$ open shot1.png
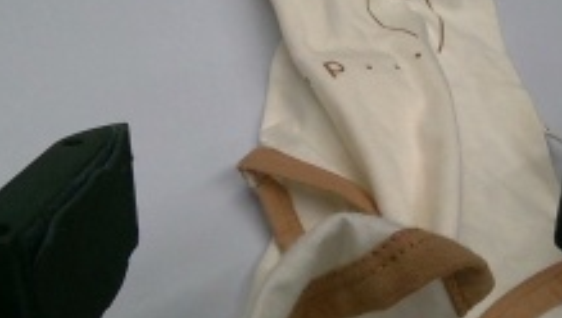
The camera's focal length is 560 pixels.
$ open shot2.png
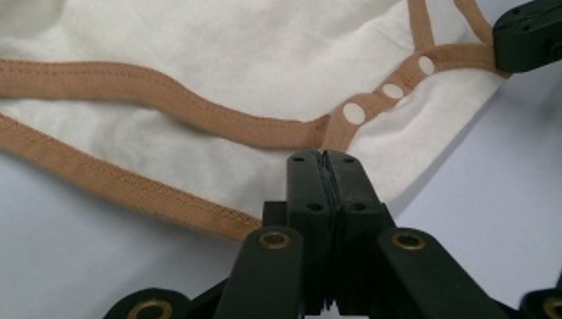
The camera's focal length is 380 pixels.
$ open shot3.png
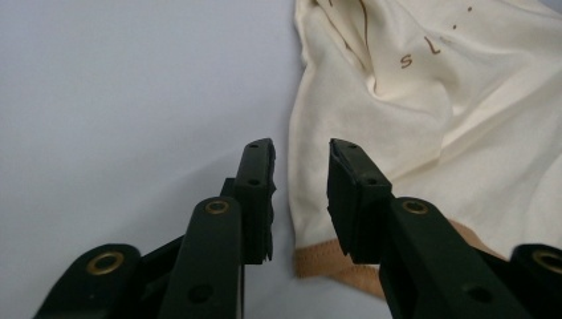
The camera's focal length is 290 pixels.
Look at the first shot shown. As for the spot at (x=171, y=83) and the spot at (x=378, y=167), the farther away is the spot at (x=171, y=83).
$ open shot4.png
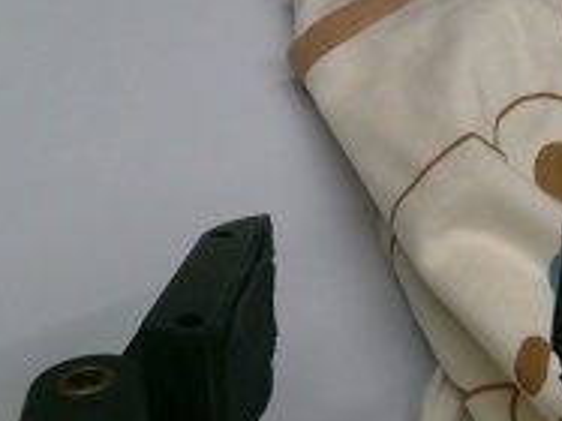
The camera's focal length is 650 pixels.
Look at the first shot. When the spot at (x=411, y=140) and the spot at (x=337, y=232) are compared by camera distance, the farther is the spot at (x=411, y=140).
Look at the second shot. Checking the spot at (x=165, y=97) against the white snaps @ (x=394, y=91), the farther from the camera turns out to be the white snaps @ (x=394, y=91).
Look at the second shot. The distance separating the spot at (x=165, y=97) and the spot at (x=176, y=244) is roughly 4.7 cm.
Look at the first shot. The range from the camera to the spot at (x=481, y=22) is 29.2 cm.
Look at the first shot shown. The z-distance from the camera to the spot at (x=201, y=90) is 22.4 cm.
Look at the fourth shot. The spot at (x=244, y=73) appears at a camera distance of 20.3 cm.
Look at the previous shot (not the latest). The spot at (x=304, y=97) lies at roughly 15.1 cm from the camera.
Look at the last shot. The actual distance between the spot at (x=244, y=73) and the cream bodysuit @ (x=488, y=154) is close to 8.3 cm.
